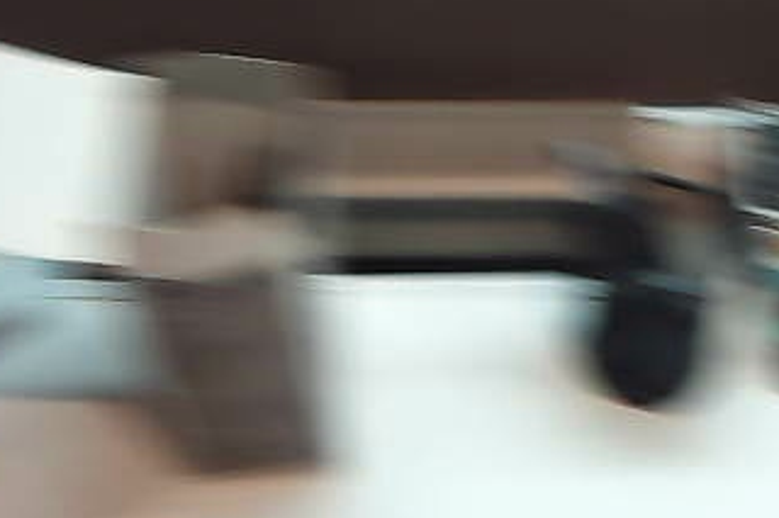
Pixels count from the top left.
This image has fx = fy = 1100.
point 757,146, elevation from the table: 72 millimeters.
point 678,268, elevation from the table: 90 millimeters.
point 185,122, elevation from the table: 189 millimeters.
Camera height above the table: 515 millimeters.
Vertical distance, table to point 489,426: 0 millimeters.
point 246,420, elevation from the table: 55 millimeters.
